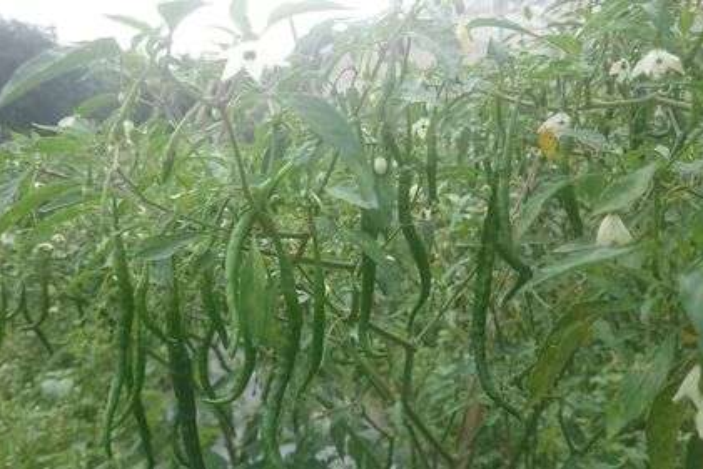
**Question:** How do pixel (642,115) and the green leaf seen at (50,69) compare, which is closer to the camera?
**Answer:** The green leaf seen at (50,69).

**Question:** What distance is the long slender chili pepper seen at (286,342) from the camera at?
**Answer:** 666 mm.

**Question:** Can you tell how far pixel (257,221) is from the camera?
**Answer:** 653 mm.

